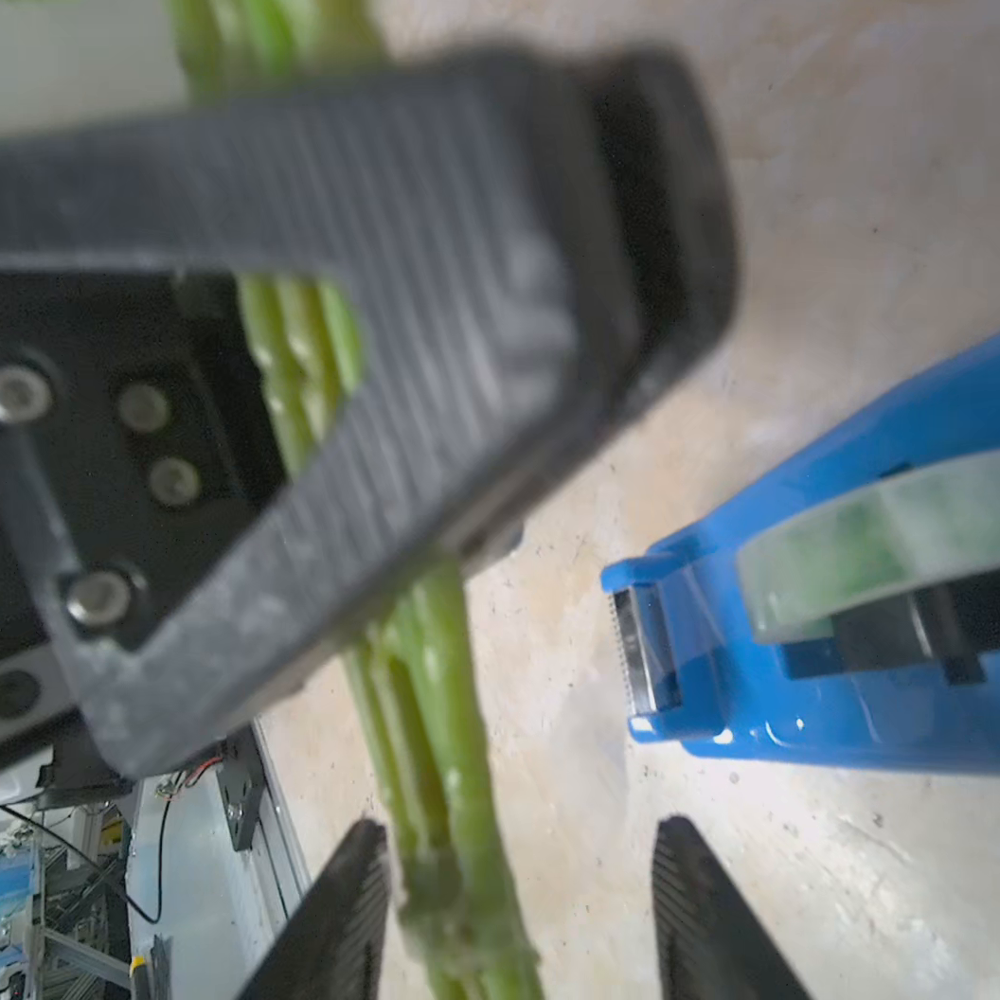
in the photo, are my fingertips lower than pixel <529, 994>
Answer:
No.
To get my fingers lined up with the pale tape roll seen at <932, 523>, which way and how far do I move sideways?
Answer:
Roughly 5.0 cm to the right for the pale tape roll seen at <932, 523>.
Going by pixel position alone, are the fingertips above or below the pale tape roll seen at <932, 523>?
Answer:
In the image, the fingertips are below the pale tape roll seen at <932, 523>.
